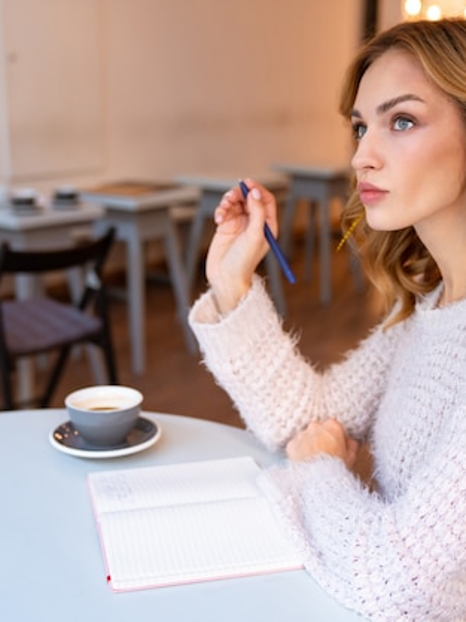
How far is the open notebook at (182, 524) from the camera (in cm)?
92.4
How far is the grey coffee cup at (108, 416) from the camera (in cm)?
110.9
